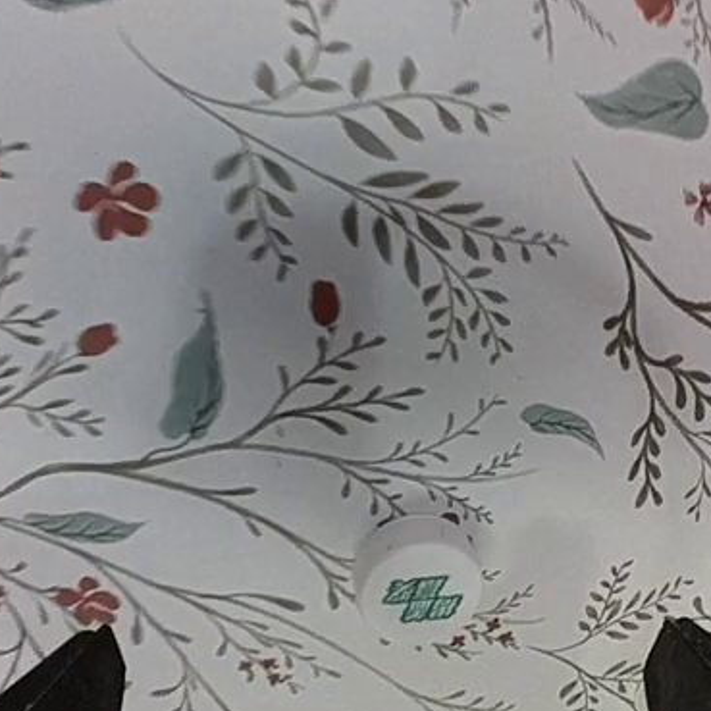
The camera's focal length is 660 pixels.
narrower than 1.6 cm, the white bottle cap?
nope

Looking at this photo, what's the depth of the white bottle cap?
13.7 cm

